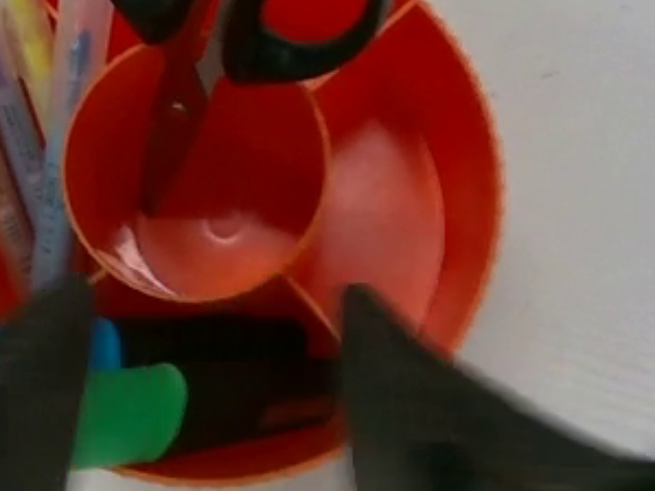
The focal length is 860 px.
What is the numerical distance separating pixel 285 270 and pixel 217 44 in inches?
2.06

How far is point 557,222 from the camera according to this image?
1.025 feet

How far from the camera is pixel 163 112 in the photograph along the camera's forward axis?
0.217m

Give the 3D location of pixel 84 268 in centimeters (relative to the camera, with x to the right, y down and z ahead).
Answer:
(-6.2, 0.6, 21.3)

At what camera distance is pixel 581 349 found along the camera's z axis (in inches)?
12.10

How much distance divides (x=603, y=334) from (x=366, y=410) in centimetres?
22.0

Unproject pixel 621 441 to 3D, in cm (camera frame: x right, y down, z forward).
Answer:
(9.9, 6.6, 30.4)

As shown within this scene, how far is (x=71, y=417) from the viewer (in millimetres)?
127

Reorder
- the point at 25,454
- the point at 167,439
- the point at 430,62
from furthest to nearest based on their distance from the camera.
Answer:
the point at 430,62
the point at 167,439
the point at 25,454

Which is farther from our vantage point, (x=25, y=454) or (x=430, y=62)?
(x=430, y=62)

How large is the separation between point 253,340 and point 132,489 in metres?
0.102

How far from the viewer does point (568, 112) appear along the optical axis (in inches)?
12.50

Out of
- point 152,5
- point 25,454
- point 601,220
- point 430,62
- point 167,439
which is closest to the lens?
point 25,454

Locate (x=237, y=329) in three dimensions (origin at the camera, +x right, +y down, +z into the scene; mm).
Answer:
(-24, 22, 224)

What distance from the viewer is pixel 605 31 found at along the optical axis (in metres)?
0.322

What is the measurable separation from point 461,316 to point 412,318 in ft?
0.190

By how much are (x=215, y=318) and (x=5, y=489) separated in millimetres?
127

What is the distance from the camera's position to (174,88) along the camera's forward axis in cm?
20.6

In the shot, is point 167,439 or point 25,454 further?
point 167,439

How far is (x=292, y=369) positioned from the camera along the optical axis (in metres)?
0.236

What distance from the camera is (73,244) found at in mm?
209

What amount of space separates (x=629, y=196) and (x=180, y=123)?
0.568ft
